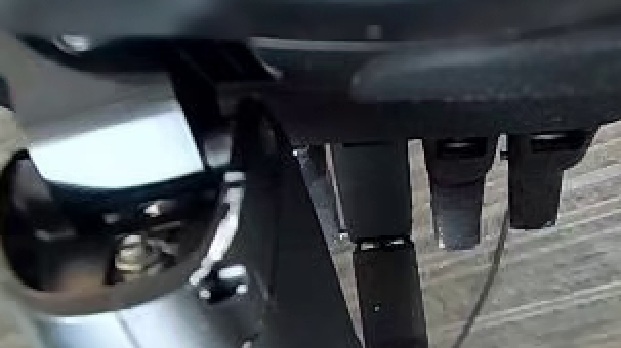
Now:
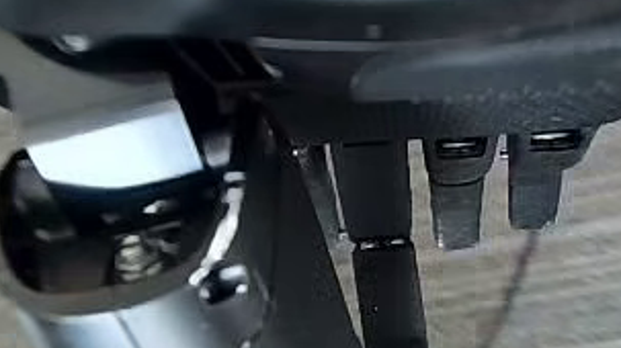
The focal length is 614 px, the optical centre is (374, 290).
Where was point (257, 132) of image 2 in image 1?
on the gripper
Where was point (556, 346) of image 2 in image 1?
[542, 298]
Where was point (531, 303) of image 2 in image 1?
[517, 262]
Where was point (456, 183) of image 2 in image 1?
on the gripper
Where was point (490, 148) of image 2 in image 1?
on the gripper
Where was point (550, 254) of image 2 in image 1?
hidden
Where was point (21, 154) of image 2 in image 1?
on the gripper
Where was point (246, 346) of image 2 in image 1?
on the gripper
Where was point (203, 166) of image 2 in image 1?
on the gripper
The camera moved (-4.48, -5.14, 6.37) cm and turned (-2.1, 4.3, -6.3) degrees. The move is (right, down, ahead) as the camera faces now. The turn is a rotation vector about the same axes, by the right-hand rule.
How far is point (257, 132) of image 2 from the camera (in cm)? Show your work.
Same point in image 1: it moves with the camera, so can't triangulate
Depth: about 6.7 cm
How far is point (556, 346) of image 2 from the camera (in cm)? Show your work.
Same point in image 1: (542, 298)
Lens distortion: small
Without the rotation = (542, 298) rotated by (2.1, -4.3, 6.3) degrees = (493, 291)
Parallax in x = 493 - 556 = -63 px
Pixels from centre = 493 - 374 = 119 px
Depth = (focal length * move right - pixels from centre * move ahead) / parallax = (614 * (-4.48) - 119 * 6.37) / (-63) = (-2750.72 - 758.03) / (-63) = -3508.75 / (-63) = 55.7 cm
